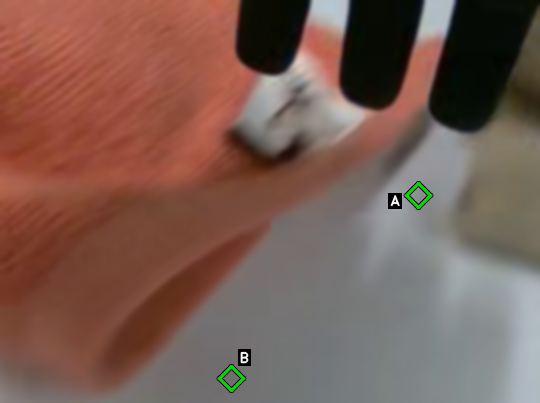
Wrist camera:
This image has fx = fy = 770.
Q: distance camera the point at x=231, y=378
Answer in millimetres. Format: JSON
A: {"answer_mm": 171}
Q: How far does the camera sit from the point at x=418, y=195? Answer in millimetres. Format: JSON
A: {"answer_mm": 244}
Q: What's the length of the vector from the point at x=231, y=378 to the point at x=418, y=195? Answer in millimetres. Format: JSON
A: {"answer_mm": 101}
